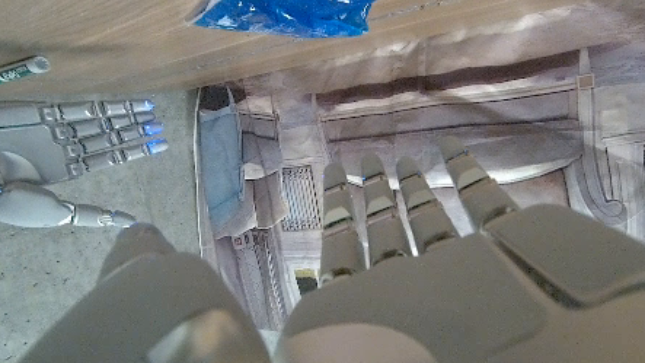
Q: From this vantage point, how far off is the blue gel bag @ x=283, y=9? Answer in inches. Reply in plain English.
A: 13.1 inches from the camera.
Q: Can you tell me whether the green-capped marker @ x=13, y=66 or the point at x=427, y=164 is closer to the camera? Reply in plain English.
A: The green-capped marker @ x=13, y=66, I think.
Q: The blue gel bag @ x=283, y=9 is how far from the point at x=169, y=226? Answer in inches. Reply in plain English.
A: They're about 37.8 inches apart.
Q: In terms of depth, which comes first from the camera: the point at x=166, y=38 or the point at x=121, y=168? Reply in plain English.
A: The point at x=166, y=38 is the nearer one.
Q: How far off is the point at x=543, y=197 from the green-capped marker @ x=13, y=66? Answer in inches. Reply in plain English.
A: Best guess: 34.8 inches.
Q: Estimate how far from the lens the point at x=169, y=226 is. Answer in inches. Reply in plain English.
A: Roughly 44.6 inches.
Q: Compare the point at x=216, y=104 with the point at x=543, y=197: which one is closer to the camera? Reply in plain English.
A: It looks like the point at x=543, y=197 is nearer.
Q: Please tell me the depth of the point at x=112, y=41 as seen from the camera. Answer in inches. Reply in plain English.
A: Roughly 17.9 inches.
